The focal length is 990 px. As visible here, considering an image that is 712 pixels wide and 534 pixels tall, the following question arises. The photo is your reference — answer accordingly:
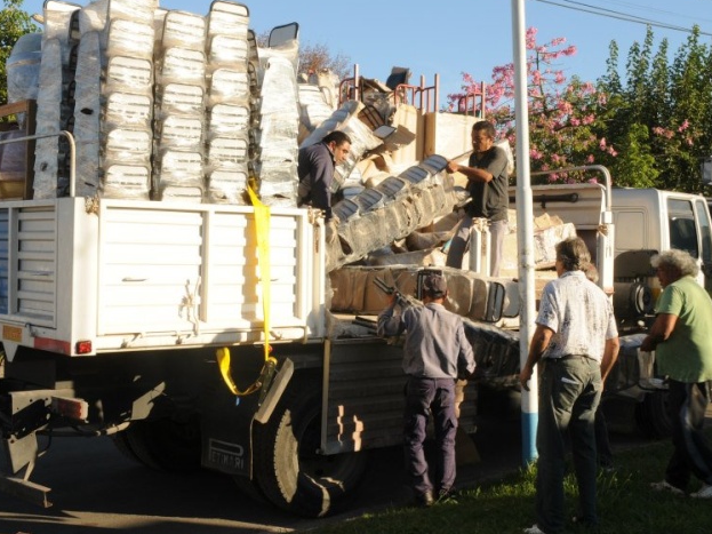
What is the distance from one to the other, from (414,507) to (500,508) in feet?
2.01

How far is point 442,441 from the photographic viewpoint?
710cm

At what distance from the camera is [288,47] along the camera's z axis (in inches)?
292

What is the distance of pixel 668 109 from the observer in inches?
833

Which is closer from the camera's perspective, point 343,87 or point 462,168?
point 462,168

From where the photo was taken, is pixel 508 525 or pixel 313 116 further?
pixel 313 116

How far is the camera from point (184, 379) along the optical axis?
275 inches

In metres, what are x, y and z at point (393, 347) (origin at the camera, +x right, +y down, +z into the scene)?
(0.28, 0.60, 7.45)

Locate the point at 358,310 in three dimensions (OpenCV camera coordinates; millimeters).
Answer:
(18, 352, 8029)

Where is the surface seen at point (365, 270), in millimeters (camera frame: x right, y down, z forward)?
(73, 27, 7954)

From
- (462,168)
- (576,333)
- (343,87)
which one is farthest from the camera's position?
(343,87)

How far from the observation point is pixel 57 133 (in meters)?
6.30

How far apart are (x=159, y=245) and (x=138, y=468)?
338 cm

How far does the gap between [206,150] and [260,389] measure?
5.46 feet

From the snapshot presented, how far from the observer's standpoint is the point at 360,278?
7951 mm

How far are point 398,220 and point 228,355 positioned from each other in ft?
8.42

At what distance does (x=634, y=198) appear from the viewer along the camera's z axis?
10.4 m

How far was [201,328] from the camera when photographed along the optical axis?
6338mm

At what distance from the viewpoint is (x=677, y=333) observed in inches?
283

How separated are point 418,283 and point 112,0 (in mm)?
2864

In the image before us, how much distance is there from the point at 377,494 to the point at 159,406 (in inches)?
81.0

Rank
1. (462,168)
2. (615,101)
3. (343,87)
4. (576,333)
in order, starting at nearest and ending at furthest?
(576,333), (462,168), (343,87), (615,101)

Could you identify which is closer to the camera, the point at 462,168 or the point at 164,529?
the point at 164,529
